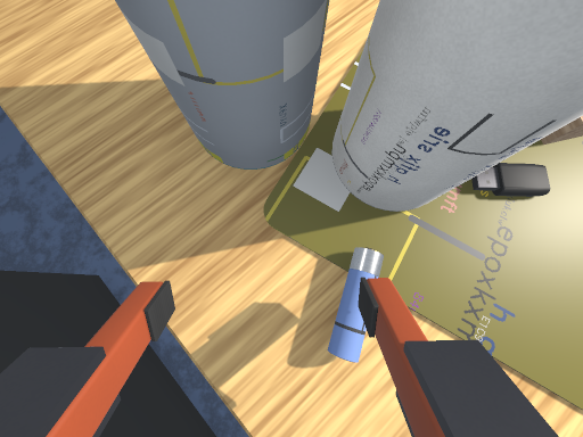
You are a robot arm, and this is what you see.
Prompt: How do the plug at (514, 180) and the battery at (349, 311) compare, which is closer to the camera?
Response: battery

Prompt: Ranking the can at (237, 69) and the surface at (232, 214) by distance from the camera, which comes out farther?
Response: surface at (232, 214)

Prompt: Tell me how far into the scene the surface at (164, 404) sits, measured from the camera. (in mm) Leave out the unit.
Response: 628

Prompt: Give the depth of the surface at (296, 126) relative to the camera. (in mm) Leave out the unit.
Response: 126

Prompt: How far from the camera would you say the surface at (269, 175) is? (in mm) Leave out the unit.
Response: 154

